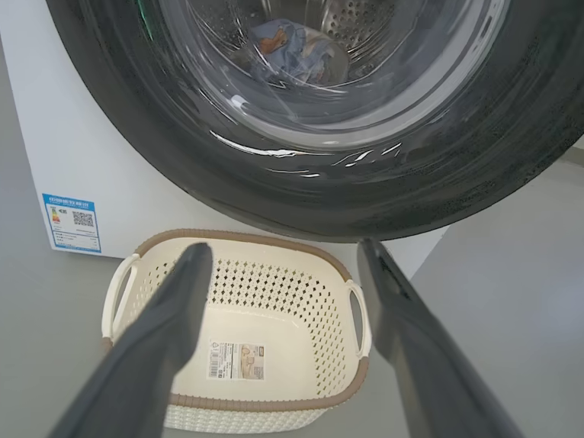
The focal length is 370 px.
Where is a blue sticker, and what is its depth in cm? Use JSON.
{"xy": [71, 214], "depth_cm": 49.1}
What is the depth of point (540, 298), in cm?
74.6
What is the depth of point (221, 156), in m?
0.40
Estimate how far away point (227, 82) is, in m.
0.40
